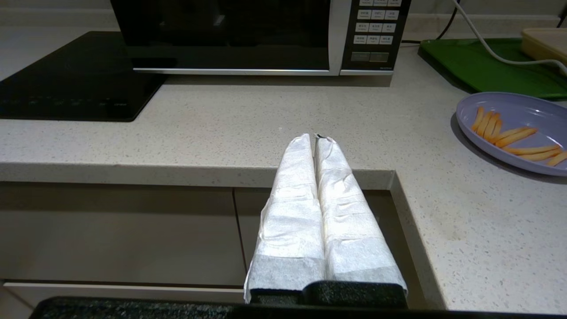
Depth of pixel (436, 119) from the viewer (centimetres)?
approx. 43.1 cm
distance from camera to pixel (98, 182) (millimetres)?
approx. 384 mm
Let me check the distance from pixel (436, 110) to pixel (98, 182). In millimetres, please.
approx. 511 mm
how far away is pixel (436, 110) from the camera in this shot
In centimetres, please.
approx. 44.7 cm
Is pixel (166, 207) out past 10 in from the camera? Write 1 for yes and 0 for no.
1
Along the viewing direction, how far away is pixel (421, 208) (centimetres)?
approx. 31.9 cm
